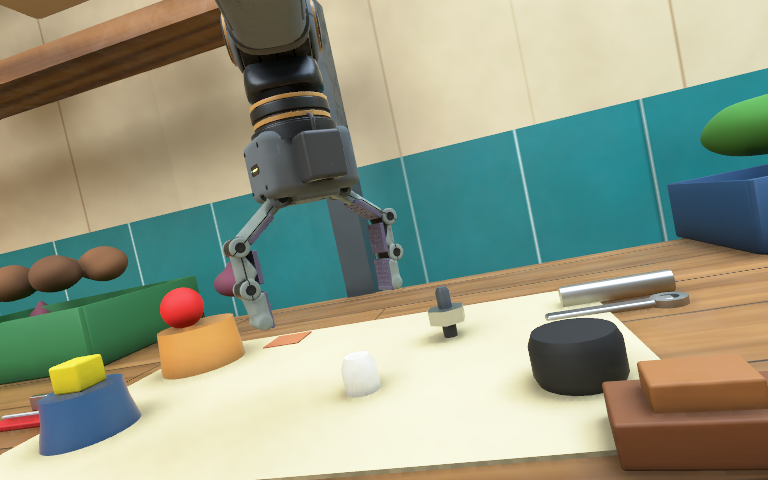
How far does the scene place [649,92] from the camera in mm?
1117

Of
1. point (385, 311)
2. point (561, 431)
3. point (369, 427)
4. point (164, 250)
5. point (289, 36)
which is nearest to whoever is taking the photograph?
point (561, 431)

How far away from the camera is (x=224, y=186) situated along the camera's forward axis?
138.3 cm

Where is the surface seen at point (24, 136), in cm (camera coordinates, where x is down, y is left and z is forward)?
(-34.0, 118.1, 152.0)

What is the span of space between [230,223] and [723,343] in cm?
126.7

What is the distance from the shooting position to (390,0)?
4.027 ft

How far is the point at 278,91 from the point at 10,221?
1700mm

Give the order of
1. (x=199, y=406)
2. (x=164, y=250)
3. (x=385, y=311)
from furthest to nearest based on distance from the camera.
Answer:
(x=164, y=250)
(x=385, y=311)
(x=199, y=406)

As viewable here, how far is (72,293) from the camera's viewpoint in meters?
1.539

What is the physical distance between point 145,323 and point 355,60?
0.840m

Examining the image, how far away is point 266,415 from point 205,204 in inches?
44.13

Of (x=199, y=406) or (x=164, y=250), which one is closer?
(x=199, y=406)

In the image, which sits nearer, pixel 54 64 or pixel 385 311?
pixel 385 311

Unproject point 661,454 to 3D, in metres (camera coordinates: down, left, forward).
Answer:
(0.105, -0.136, 0.226)

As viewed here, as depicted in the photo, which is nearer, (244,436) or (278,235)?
(244,436)

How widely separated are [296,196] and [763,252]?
60.6cm

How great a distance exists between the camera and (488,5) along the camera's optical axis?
117.6 centimetres

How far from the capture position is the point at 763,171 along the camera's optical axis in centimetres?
82.0

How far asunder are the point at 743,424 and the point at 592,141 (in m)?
1.059

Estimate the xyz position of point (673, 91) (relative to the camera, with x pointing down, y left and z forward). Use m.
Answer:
(-0.355, -0.692, 1.106)

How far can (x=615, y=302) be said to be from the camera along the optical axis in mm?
529

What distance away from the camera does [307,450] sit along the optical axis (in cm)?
32.3

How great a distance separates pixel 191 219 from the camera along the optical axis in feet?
4.649
